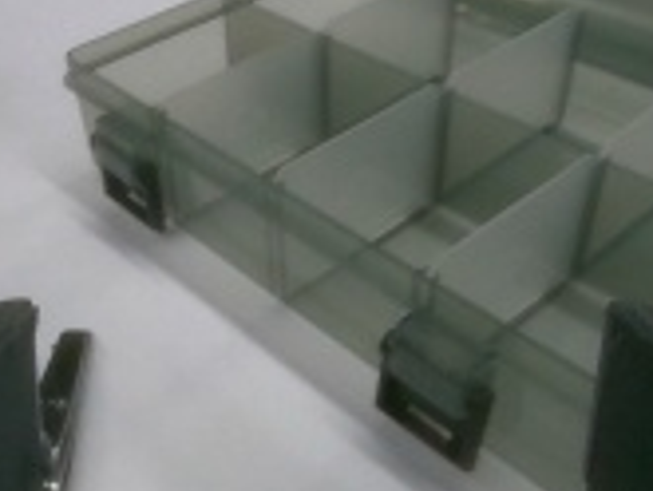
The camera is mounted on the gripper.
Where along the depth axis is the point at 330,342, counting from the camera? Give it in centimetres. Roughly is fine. 23 cm.
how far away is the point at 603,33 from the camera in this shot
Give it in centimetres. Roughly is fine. 27 cm.
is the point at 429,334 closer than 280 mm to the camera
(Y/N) Y.
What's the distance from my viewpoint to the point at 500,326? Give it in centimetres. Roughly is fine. 17 cm.
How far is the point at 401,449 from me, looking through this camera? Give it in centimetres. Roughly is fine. 20 cm.
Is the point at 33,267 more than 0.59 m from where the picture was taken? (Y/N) N.
